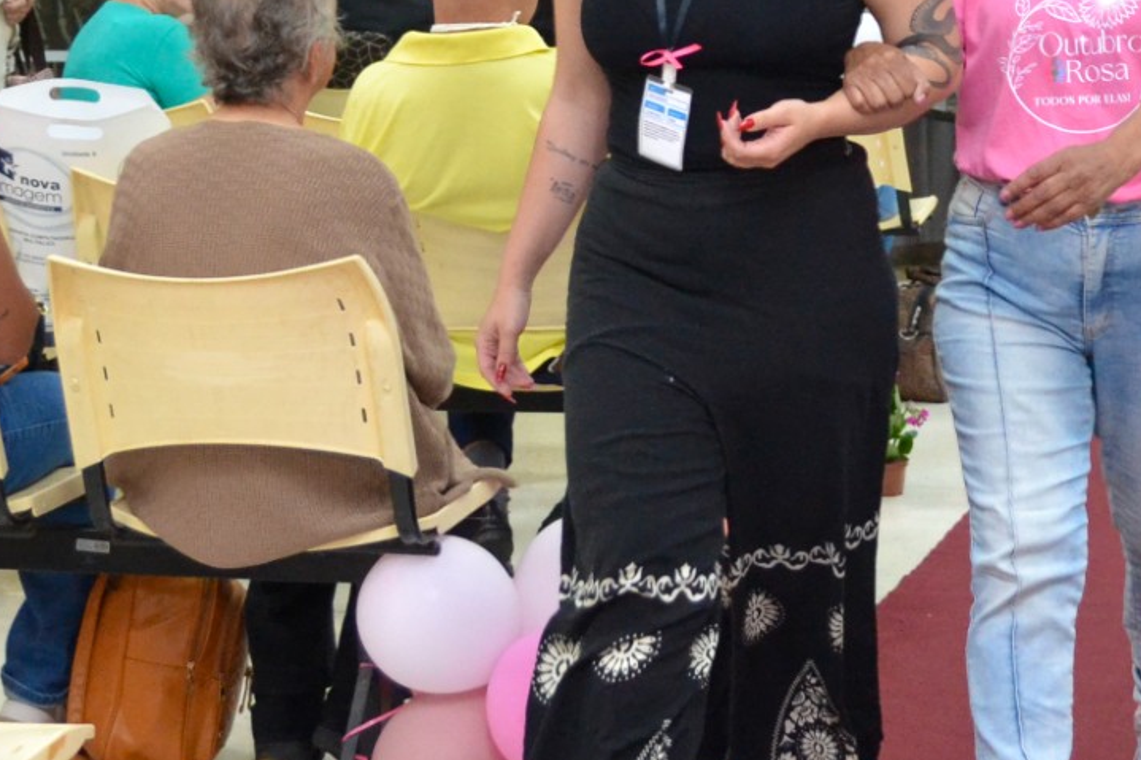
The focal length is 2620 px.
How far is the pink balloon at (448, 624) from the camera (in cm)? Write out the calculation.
Endpoints: (356, 614), (517, 614)
Physical span: about 20.9 cm
Span in pixels = 517 - 356 = 161 px
Distance from the camera = focal length * physical span / span in pixels = 2620 * 20.9 / 161 = 340.1 cm
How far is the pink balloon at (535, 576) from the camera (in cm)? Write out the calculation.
Endpoints: (543, 525), (538, 636)
Physical span: about 14.9 cm
Span in pixels = sqrt((543 - 538)^2 + (636 - 525)^2) = 111 px
Distance from the camera = focal length * physical span / span in pixels = 2620 * 14.9 / 111 = 351.7 cm
